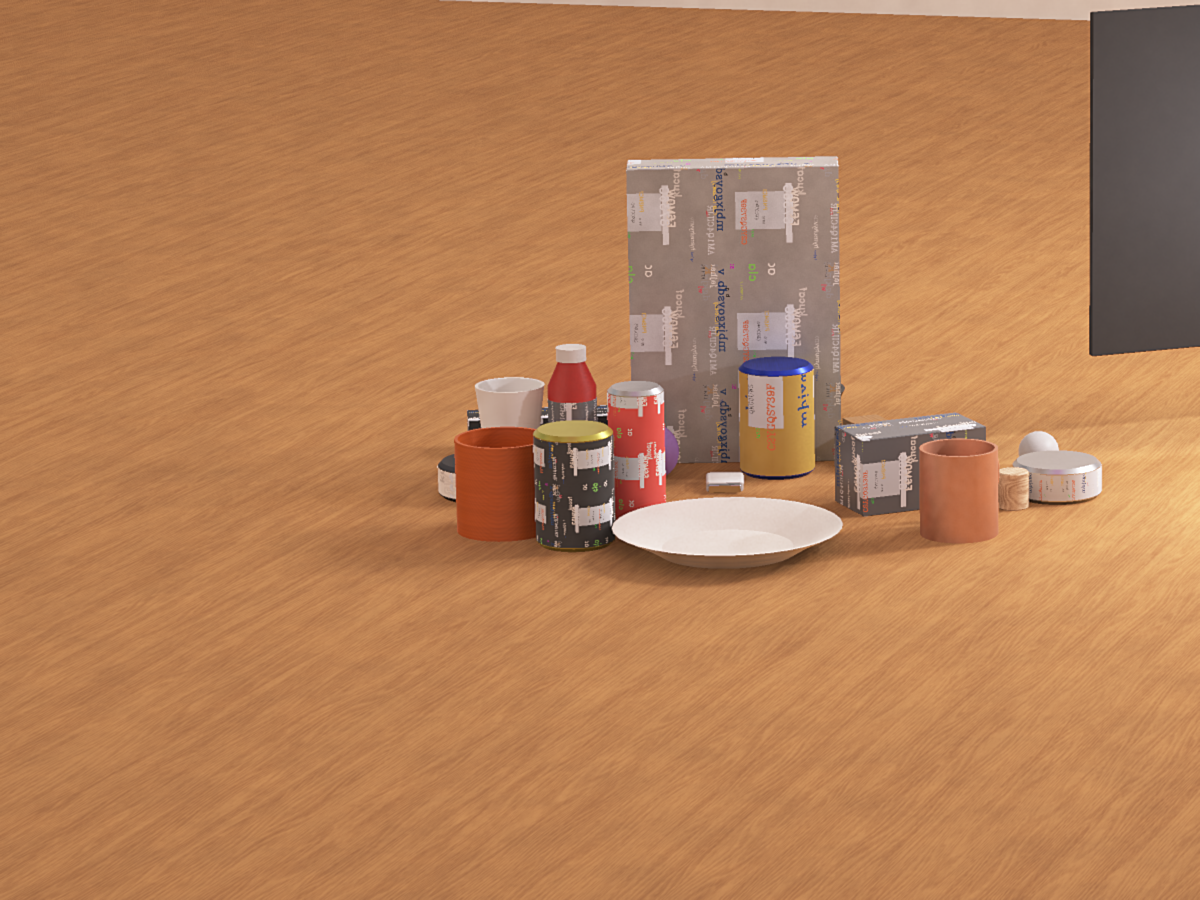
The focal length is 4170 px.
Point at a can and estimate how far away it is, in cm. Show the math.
Pixel: (637, 444)
Edges: (635, 381), (637, 509)
Apparent size = √((637 - 635)² + (509 - 381)²) = 128 px
Physical size ≈ 12.1 cm
Depth = focal length × physical size / apparent size = 4170 × 12.1 / 128 = 394.2 cm
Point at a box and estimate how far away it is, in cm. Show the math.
Pixel: (890, 460)
Edges: (905, 418), (915, 510)
Apparent size = √((915 - 905)² + (510 - 418)²) = 93 px
Physical size ≈ 9.1 cm
Depth = focal length × physical size / apparent size = 4170 × 9.1 / 93 = 408.0 cm
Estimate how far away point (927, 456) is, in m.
3.855
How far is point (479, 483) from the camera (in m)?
3.896
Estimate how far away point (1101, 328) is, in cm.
412.8
